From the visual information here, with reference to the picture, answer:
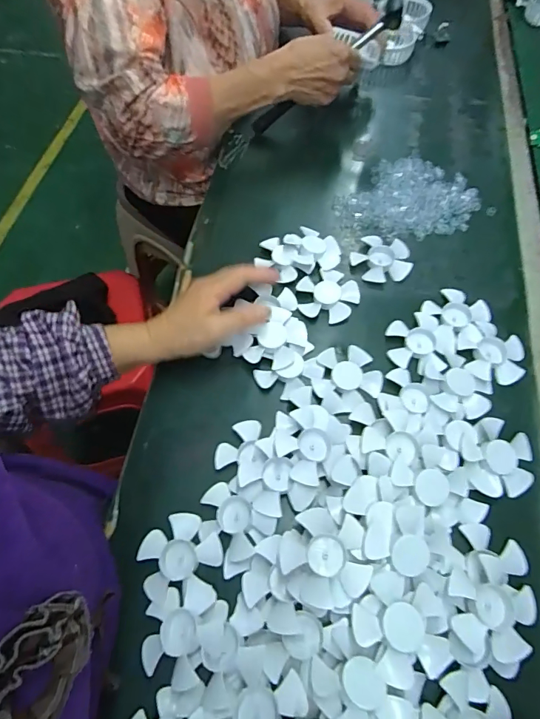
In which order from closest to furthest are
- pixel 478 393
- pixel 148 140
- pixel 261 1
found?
pixel 478 393 → pixel 148 140 → pixel 261 1

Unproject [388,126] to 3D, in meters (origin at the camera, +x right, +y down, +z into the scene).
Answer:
(0.182, -0.358, 0.650)

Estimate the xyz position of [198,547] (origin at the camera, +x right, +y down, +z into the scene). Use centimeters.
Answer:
(-6.1, 16.1, 36.8)

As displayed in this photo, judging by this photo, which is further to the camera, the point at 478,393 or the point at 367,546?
the point at 478,393

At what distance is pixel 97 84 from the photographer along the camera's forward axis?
0.51 m

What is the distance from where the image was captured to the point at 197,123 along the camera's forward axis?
560 mm

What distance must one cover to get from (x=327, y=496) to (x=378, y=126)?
0.57 metres

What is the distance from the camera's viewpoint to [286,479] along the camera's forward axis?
1.288 ft

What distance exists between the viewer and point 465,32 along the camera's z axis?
80.1 cm

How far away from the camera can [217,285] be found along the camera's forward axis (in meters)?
0.43

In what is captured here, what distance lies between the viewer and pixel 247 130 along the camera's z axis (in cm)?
64.1

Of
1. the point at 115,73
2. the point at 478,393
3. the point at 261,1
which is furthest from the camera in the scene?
the point at 261,1

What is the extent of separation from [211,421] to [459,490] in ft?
0.80

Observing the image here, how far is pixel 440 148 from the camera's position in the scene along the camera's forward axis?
0.62m

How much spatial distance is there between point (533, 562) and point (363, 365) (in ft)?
0.73

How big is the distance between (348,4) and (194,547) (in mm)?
751

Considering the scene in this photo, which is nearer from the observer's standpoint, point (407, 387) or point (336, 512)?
point (336, 512)

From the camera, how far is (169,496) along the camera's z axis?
39.6 centimetres

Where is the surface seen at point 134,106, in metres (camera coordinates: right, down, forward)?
(-0.168, -0.313, 0.527)

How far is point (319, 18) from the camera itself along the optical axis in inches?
25.21

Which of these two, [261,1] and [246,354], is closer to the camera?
[246,354]

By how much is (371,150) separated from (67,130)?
1753mm

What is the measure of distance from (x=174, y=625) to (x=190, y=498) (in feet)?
0.32
